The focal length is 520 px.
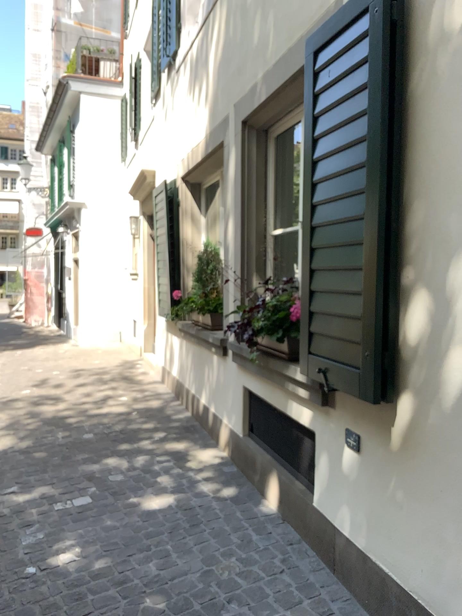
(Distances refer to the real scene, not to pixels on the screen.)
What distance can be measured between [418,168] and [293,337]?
1208 millimetres

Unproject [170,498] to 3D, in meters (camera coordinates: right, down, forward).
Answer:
(-0.38, 1.19, 3.22)

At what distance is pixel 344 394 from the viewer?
7.47 ft

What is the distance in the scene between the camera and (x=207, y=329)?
14.7ft

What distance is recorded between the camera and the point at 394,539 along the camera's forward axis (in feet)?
6.33

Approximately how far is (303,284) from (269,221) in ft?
4.14

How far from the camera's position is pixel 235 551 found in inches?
102

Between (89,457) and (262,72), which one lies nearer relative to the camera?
(262,72)

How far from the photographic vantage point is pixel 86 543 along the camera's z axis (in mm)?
2699

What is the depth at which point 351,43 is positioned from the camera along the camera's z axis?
1.98 metres

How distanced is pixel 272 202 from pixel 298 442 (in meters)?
1.67

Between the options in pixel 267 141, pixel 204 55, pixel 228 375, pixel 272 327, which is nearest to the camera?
pixel 272 327

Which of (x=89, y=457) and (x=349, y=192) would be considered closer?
(x=349, y=192)

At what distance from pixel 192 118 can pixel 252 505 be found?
3.40 meters

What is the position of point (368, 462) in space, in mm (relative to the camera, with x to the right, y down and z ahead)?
(549, 629, 2100)

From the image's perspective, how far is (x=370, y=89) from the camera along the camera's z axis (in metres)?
1.85

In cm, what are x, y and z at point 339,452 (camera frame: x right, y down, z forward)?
(48, 65, 233)

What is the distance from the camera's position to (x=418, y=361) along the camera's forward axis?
178 centimetres

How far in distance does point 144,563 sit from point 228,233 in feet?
7.10

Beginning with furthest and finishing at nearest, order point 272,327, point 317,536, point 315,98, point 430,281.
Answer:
point 272,327, point 317,536, point 315,98, point 430,281

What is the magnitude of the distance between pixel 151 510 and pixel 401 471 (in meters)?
1.71

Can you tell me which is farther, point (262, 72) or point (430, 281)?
point (262, 72)

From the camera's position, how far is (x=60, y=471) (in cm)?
371
